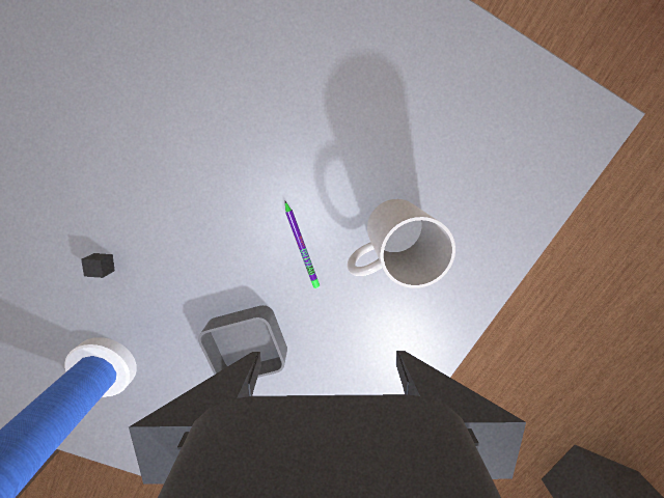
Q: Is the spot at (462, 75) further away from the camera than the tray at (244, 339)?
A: Nope
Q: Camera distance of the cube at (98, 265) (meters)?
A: Depth: 0.391 m.
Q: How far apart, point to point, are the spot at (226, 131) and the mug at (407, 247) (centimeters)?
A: ~26.4 cm
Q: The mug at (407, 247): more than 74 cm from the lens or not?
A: Nope
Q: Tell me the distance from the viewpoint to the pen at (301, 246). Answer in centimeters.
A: It's about 40.1 cm away.
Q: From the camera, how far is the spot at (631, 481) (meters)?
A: Estimated at 1.494 m.
